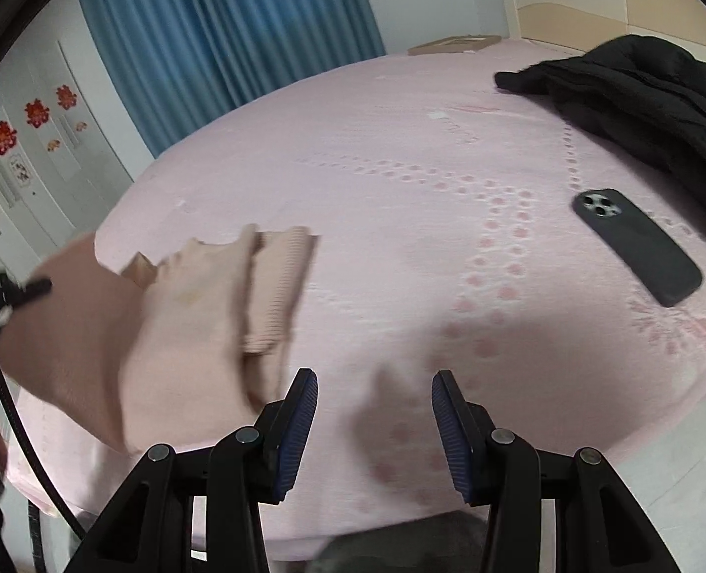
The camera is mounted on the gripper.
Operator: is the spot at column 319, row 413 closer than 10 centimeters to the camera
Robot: no
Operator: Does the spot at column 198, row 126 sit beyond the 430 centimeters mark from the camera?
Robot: no
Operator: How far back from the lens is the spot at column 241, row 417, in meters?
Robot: 0.193 meters
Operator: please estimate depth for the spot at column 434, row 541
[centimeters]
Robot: 11.1 centimeters
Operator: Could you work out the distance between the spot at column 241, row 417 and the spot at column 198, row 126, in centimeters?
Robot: 243.7 centimeters
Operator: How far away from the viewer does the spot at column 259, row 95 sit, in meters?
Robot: 1.817 meters
